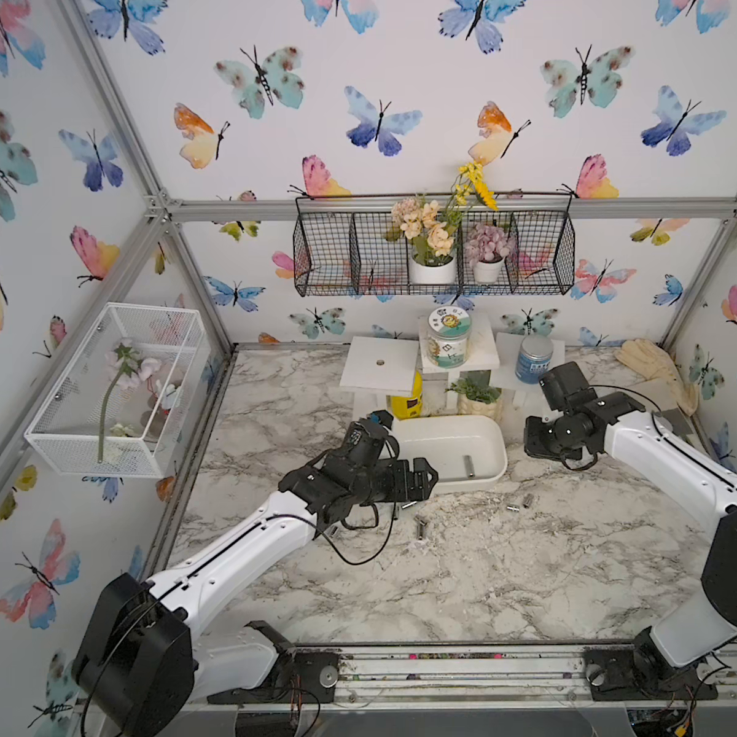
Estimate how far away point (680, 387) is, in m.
1.17
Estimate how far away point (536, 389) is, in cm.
94.4
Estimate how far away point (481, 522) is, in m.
0.93
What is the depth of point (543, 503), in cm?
95.9
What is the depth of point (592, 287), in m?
1.14
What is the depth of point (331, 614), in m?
0.82
